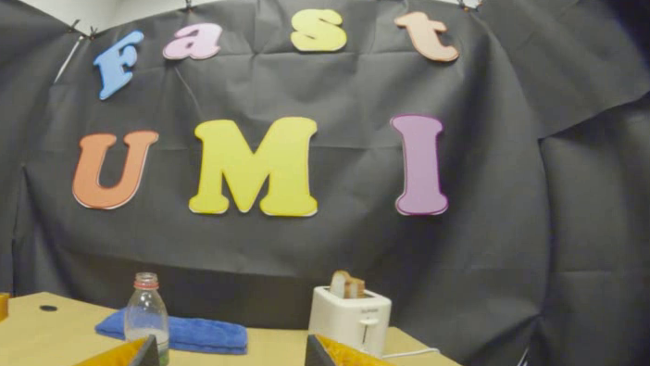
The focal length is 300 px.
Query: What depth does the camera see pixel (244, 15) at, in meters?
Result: Roughly 1.035 meters.
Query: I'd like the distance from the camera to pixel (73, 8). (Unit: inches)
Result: Roughly 43.1 inches from the viewpoint.
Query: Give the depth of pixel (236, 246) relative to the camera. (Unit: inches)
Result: 29.2 inches, roughly.
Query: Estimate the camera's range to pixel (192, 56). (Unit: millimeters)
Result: Close to 969 millimeters.
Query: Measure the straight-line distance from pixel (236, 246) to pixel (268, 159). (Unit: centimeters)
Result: Straight line: 28.4 centimeters.
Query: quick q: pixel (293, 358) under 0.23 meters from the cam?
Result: No.
